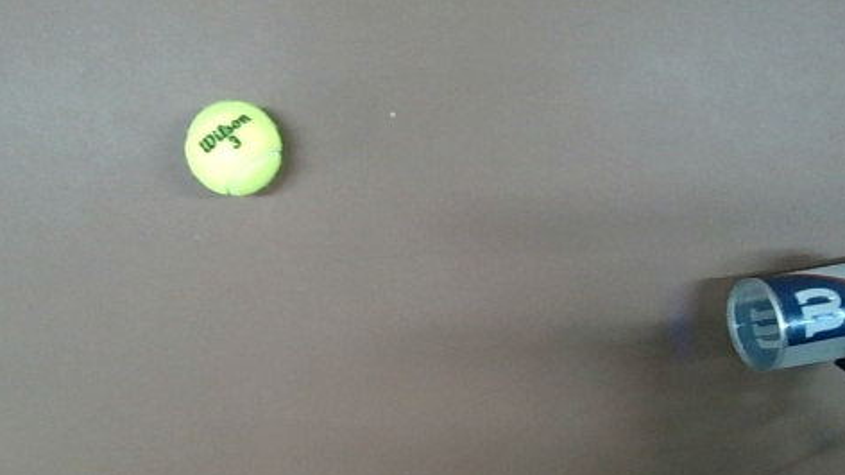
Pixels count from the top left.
Q1. What's the ball's width?
A1. about 2.8 inches

Q2. What's the straight distance from the ball at (235,149) over to the can at (815,316)?
A2. about 17.0 inches

